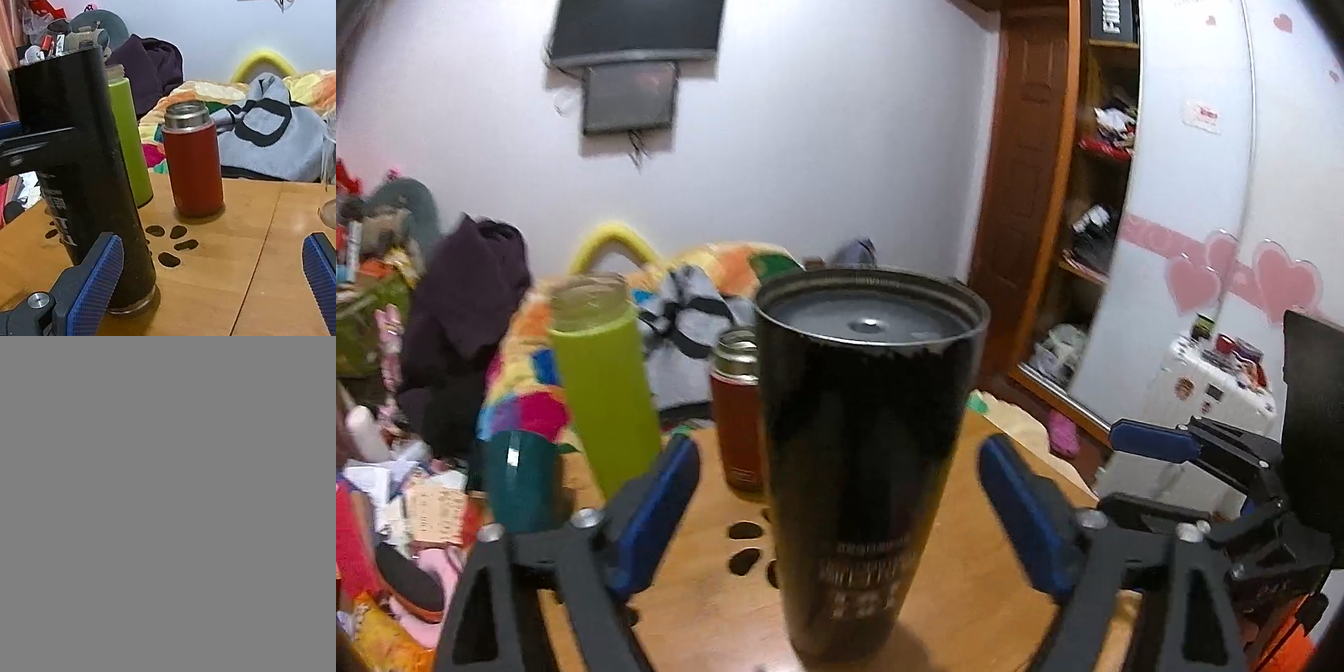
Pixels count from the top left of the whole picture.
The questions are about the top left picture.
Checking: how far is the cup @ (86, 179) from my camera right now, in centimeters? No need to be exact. 17 centimeters.
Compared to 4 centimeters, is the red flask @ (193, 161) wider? Yes.
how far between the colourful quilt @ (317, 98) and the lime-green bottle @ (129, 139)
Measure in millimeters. 712 millimeters.
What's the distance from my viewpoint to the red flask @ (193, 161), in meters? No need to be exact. 0.33 meters.
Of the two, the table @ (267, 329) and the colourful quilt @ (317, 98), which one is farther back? The colourful quilt.
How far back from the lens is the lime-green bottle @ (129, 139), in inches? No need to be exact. 14 inches.
